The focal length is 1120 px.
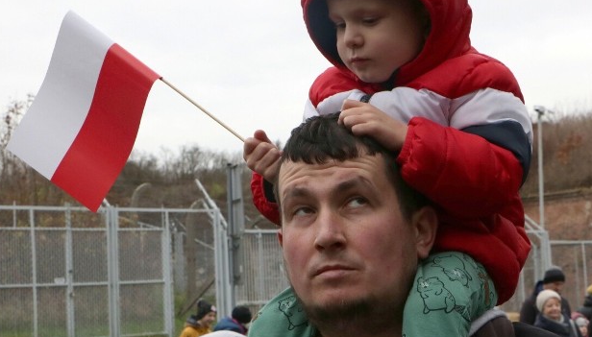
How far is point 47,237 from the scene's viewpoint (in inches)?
567

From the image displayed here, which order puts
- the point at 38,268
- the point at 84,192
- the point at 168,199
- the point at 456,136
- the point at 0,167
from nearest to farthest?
the point at 456,136
the point at 84,192
the point at 38,268
the point at 0,167
the point at 168,199

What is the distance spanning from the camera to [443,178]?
2.19 m

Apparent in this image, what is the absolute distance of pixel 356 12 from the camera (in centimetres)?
243

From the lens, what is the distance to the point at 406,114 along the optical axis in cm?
235

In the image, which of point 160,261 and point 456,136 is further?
point 160,261

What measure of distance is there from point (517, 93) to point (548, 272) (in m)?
11.0

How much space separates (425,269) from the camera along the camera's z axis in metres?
2.25

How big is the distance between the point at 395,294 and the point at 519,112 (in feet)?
1.53

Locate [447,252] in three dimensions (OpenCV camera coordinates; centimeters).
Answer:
(31, 17, 230)

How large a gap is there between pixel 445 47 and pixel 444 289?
544 mm

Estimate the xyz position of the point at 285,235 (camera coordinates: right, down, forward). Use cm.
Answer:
(-2, 13, 225)

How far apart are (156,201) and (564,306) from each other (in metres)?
12.8

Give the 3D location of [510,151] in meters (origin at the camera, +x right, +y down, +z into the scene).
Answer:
(0.44, -0.04, 2.28)

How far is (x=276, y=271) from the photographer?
16665 mm

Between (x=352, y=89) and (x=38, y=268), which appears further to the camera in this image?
(x=38, y=268)

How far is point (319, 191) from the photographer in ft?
7.32

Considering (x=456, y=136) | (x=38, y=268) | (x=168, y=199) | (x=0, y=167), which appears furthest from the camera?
(x=168, y=199)

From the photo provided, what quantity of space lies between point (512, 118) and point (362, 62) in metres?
0.35

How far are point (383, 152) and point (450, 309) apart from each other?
34 centimetres

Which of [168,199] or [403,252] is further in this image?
[168,199]

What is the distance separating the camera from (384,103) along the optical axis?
2.39 meters

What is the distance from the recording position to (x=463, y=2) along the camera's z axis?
8.06 ft
